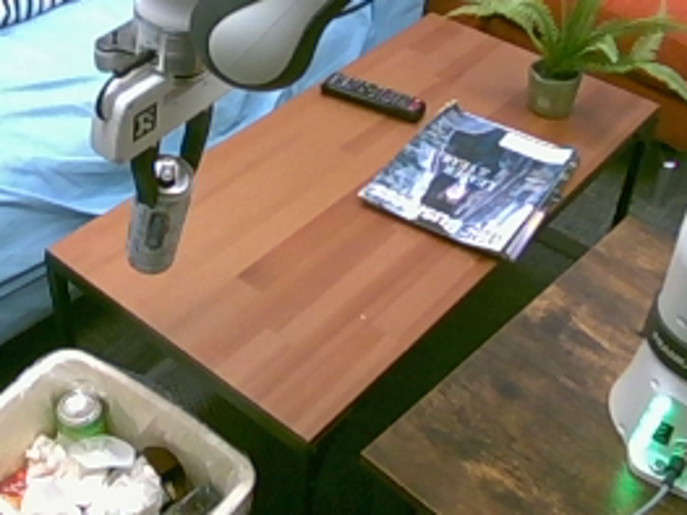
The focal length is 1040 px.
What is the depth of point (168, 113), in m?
0.97
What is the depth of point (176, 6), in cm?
89.1
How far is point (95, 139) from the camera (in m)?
0.94
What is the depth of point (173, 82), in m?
0.95
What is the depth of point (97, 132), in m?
0.93
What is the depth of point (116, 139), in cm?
92.1
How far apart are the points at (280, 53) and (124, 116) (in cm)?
18.5
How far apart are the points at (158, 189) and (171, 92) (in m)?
0.12
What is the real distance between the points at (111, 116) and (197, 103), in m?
0.11
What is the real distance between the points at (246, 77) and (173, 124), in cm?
19.6
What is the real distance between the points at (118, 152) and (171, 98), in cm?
7.5
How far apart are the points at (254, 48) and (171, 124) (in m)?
0.22
